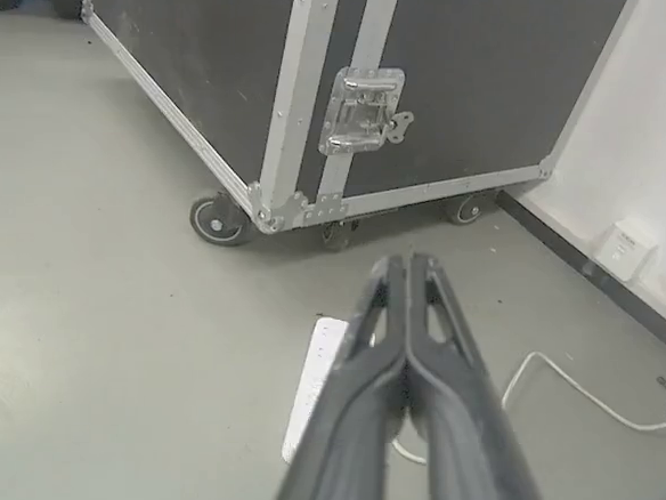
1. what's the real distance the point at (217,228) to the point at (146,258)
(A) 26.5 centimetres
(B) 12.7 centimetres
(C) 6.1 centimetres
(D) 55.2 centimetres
B
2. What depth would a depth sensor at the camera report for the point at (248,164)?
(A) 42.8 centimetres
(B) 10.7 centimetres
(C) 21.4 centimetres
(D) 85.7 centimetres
D
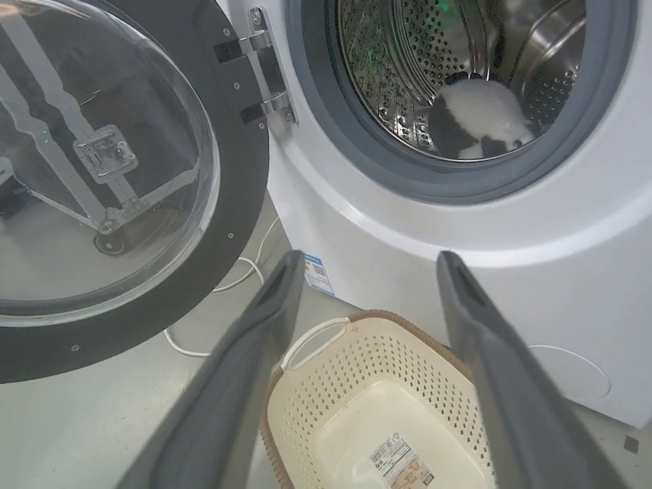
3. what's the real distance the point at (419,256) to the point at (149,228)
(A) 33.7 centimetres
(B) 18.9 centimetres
A
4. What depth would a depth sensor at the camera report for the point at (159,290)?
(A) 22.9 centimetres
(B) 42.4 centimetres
B
